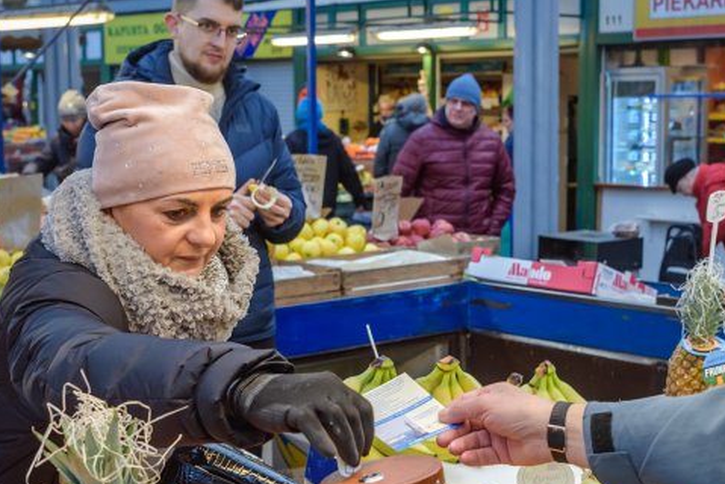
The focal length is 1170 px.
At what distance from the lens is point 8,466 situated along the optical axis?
6.97ft

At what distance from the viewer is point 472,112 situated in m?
7.72

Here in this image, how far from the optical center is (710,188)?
7.87 metres

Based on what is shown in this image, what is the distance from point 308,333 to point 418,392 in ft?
10.1

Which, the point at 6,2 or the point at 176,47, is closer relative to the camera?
the point at 176,47

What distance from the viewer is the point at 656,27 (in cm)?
1192

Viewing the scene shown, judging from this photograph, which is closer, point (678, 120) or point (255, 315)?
point (255, 315)

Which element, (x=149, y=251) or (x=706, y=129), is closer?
(x=149, y=251)

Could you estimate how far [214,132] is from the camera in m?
2.22

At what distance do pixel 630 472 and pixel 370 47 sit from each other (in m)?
14.5

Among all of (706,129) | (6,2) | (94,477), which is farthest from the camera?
(6,2)

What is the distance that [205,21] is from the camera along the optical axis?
12.1 ft

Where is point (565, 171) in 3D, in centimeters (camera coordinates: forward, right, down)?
(1356, 236, -82)

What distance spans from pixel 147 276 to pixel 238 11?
184 cm

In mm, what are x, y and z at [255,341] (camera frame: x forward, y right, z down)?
(3857, -352, 326)

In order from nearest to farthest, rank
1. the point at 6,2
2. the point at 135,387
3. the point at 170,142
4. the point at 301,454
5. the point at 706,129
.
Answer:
the point at 135,387 → the point at 170,142 → the point at 301,454 → the point at 706,129 → the point at 6,2

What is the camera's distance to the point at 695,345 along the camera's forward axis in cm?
272

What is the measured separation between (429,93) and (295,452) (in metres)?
12.2

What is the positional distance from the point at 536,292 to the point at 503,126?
33.0 feet

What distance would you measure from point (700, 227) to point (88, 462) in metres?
8.10

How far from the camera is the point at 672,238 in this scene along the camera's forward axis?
325 inches

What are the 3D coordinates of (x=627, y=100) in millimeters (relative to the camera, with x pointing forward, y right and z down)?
(12451, 2824, -1507)

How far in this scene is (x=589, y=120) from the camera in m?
12.7
